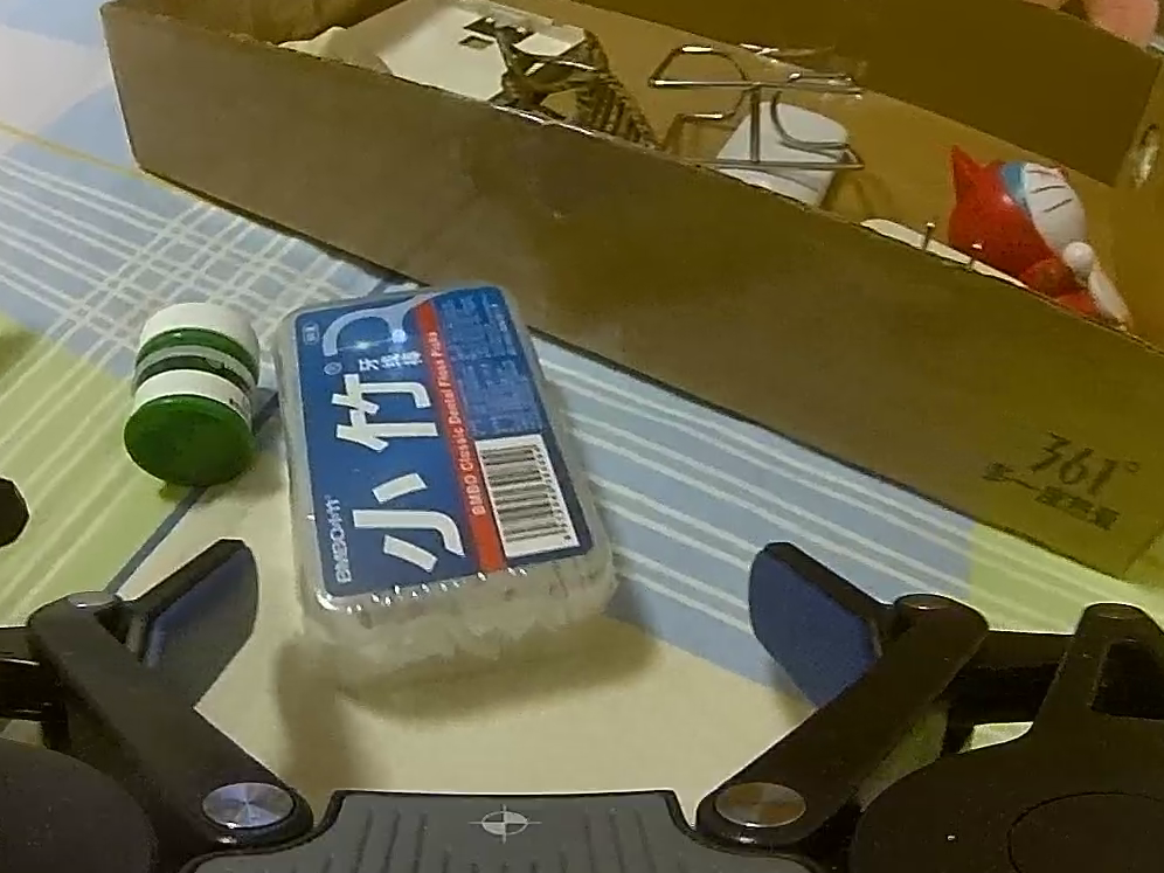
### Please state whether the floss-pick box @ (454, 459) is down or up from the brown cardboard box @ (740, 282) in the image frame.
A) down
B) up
A

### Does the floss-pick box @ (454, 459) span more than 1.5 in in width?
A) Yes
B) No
A

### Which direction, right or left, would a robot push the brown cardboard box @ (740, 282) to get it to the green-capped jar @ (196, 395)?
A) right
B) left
B

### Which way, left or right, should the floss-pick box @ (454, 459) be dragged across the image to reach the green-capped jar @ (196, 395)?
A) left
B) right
A

